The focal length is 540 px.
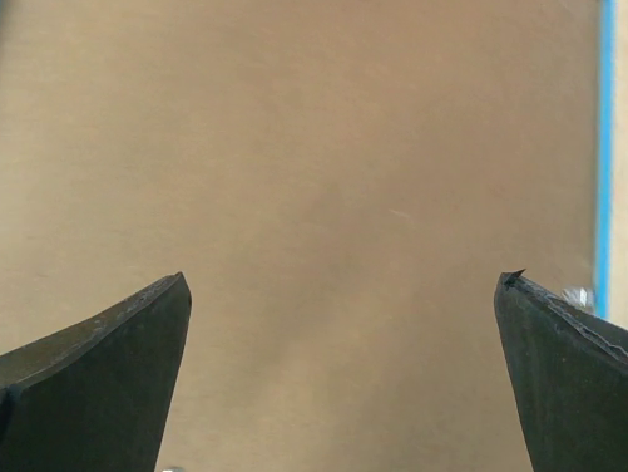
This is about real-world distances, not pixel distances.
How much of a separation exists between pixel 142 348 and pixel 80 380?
0.025 m

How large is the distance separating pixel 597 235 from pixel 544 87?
0.273 ft

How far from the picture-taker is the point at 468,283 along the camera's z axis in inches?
10.08

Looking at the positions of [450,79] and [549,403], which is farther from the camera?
[450,79]

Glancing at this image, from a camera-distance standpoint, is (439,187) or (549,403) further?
(439,187)

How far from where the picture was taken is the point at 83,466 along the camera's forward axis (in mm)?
93

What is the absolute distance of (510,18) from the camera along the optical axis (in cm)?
28.5

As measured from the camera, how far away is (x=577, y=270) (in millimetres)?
265

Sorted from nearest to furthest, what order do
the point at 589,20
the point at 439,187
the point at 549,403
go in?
the point at 549,403 < the point at 439,187 < the point at 589,20

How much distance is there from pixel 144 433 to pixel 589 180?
0.822 ft

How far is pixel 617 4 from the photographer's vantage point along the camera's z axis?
0.304 meters

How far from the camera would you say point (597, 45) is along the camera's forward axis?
0.971 feet

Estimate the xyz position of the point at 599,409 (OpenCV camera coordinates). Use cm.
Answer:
(4.7, 2.8, 8.6)

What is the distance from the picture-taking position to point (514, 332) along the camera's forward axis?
13.0cm

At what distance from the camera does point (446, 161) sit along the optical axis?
0.265 metres

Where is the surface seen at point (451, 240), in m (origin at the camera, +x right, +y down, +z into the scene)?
(0.067, 0.002, 0.258)

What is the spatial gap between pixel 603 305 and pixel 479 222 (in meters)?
0.085

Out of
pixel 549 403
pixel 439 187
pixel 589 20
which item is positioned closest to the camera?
pixel 549 403

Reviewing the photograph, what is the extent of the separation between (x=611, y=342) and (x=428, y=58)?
0.712 feet

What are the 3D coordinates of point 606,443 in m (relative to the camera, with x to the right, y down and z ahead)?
(0.047, 0.033, 0.084)

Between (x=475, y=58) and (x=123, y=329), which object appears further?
(x=475, y=58)

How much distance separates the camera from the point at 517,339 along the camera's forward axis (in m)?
0.129

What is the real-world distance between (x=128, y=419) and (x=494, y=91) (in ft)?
0.781
